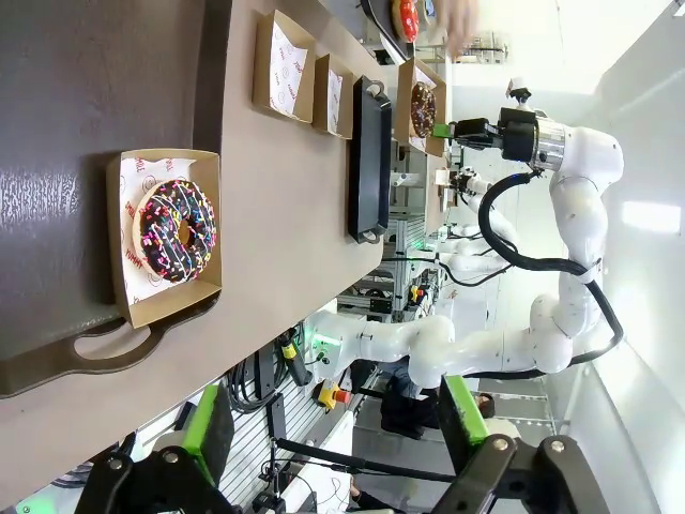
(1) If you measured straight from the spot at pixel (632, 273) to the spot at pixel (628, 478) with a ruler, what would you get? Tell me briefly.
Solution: Straight line: 161.2 cm.
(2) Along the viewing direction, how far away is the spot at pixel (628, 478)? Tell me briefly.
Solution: Somewhere near 176.3 cm.
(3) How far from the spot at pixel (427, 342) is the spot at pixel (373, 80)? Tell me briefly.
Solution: approx 69.4 cm
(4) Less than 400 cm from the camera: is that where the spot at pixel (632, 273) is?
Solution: yes
